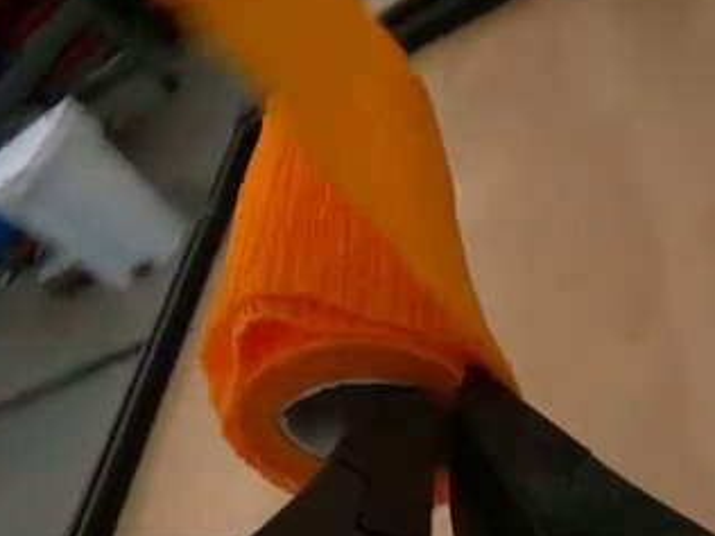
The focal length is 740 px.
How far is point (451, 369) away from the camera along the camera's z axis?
0.096m

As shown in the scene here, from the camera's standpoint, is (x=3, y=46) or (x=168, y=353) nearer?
(x=168, y=353)

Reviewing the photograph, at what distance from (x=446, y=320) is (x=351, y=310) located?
0.013 meters

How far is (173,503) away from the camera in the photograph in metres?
0.429

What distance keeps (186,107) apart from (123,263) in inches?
53.23

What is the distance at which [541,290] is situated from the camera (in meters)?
0.351

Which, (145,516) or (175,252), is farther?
(175,252)

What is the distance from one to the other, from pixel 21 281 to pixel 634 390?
12.464 feet

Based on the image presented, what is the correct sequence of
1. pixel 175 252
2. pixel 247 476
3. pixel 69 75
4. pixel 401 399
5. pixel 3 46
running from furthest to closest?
1. pixel 69 75
2. pixel 3 46
3. pixel 175 252
4. pixel 247 476
5. pixel 401 399

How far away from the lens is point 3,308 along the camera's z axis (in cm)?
353.9

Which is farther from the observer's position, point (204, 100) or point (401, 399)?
point (204, 100)

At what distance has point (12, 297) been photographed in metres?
3.544

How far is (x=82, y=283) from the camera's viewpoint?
10.230 ft

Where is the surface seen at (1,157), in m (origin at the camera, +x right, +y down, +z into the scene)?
(-1.257, -0.391, 2.609)

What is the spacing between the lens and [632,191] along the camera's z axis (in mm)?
356

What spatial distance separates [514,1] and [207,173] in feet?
8.555

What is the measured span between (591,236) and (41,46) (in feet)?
12.355

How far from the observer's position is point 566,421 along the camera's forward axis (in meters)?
0.296

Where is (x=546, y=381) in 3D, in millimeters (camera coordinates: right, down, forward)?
(82, 49, 316)

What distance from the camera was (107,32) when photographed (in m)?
4.020

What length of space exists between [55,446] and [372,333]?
2.514 m

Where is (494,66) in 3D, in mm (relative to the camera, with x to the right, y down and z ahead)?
(97, -142, 515)

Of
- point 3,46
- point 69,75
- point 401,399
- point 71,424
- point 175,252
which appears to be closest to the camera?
point 401,399
